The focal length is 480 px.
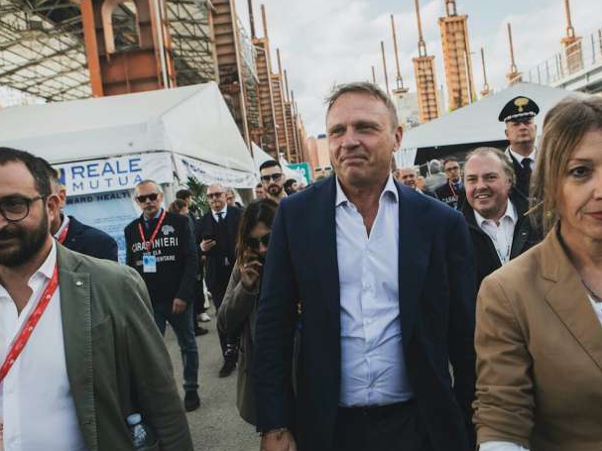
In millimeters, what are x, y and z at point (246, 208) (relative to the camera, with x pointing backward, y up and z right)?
(-2929, 103, -325)

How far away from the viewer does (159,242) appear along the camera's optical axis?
5.01 metres

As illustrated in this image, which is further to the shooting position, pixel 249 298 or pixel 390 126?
pixel 249 298

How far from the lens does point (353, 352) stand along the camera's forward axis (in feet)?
5.87

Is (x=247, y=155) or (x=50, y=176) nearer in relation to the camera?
(x=50, y=176)

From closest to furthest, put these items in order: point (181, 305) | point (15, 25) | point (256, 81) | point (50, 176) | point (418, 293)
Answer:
point (418, 293), point (50, 176), point (181, 305), point (15, 25), point (256, 81)

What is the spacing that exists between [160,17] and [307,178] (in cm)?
2009

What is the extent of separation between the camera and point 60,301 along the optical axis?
177 centimetres

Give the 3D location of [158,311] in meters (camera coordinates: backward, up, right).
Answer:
(-5.00, -0.88, -1.44)

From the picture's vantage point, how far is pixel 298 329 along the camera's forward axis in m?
2.10

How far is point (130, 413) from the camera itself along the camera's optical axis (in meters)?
1.86

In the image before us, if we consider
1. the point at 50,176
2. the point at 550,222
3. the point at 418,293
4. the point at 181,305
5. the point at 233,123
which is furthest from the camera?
the point at 233,123

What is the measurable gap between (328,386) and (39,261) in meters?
1.18

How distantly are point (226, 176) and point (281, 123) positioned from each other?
140 feet

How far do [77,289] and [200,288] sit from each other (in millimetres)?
5833

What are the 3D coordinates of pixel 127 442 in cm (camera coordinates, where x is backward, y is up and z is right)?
(-176, -77, -61)

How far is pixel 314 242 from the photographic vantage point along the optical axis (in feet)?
6.03

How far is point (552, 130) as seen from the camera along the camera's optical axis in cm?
135

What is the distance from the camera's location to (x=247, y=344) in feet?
8.97

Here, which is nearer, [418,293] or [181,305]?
[418,293]

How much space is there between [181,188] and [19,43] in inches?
948

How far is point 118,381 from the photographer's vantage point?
5.97 feet

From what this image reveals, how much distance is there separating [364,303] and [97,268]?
1039 mm
